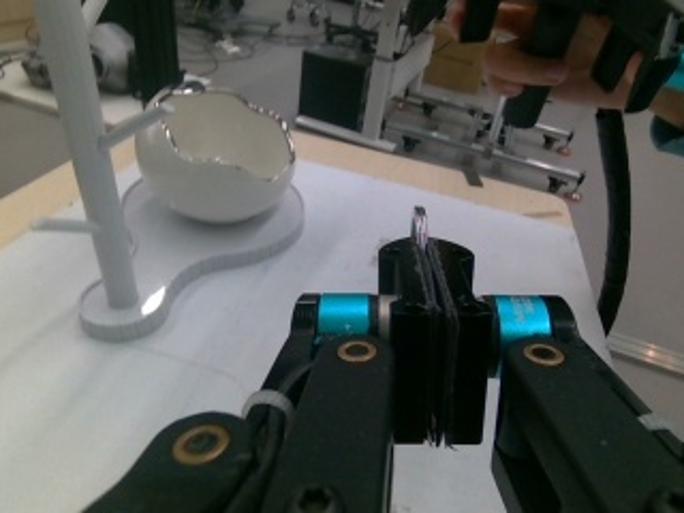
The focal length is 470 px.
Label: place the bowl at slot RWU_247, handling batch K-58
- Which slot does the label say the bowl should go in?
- RWU_247
- How much farther away does the spot at 377,75 sit than the spot at 152,375?
- 175.0cm
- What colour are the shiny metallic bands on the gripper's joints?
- Bright blue
- So which is further, the white stand at 95,193 or the spot at 257,28?
- the spot at 257,28
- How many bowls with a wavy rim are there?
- There is one bowl with a wavy rim.
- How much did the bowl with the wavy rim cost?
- I can't tell the bowl's price from the photo.
